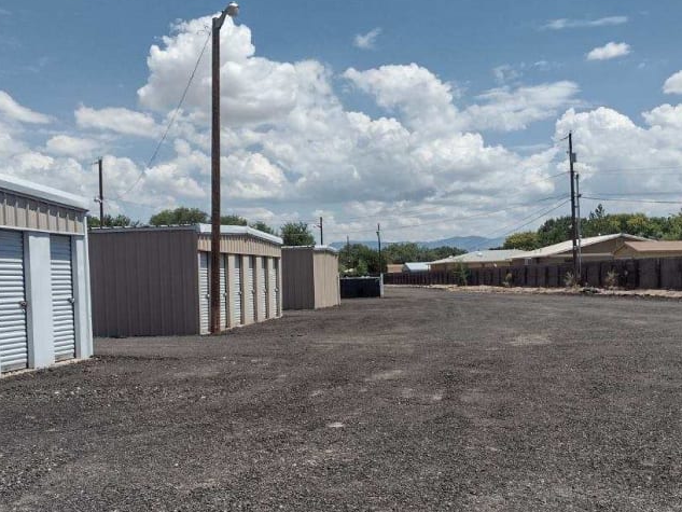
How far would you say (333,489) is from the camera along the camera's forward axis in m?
5.78

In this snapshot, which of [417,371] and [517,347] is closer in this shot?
[417,371]

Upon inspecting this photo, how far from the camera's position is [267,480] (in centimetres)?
605

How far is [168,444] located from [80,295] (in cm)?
870

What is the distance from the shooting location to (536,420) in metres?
8.42

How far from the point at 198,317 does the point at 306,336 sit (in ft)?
11.5

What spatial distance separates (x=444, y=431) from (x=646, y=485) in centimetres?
229

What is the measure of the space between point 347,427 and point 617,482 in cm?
292

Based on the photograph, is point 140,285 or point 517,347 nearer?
point 517,347

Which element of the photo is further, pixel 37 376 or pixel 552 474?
pixel 37 376

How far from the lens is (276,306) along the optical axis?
32.1 meters

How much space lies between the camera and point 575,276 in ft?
175

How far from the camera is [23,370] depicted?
1319 cm

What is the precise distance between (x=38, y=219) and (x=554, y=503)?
1115 centimetres

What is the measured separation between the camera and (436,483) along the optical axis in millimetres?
5984

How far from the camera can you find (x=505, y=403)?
9506 mm

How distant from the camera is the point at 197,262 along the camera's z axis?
22039 mm

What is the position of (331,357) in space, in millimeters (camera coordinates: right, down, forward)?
(-203, 2004, 15087)

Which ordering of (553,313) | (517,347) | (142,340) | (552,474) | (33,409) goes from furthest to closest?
(553,313) > (142,340) > (517,347) > (33,409) > (552,474)

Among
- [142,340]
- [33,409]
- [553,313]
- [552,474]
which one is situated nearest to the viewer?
[552,474]

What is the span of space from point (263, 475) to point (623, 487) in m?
2.76

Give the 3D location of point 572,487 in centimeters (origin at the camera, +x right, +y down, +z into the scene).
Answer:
(174, 175, 590)

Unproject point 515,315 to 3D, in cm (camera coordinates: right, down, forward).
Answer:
(606, 209, 2730)
